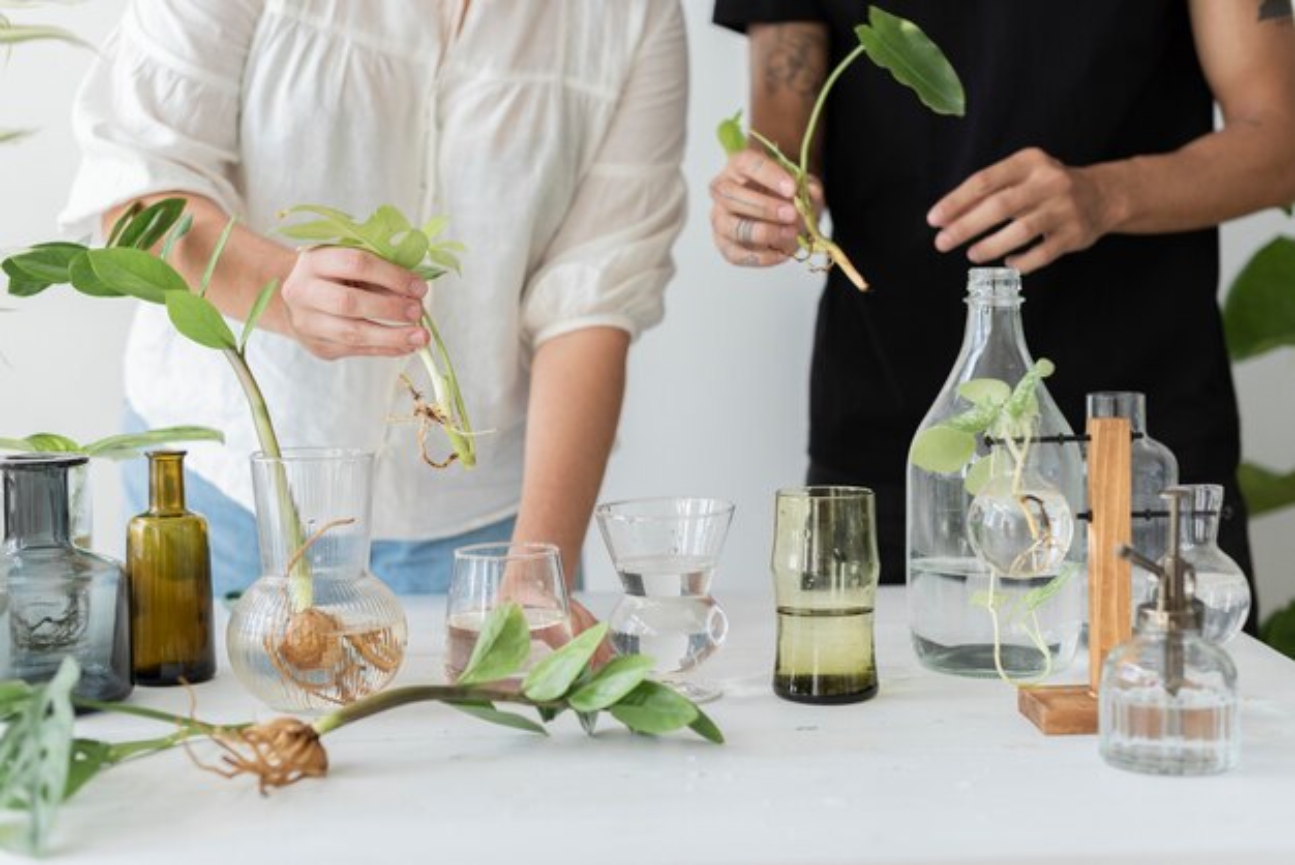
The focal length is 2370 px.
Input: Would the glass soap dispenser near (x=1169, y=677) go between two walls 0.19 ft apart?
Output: no
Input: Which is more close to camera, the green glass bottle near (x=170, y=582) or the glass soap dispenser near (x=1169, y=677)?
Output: glass soap dispenser
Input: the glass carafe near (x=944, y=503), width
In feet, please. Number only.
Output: 0.4
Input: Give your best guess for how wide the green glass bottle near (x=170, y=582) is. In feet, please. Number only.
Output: 0.2
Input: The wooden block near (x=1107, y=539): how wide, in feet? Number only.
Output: 0.1
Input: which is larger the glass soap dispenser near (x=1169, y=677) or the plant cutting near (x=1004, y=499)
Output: plant cutting
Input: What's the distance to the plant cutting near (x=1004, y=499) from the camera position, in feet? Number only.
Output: 5.1
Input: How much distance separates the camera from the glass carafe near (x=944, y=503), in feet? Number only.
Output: 5.5
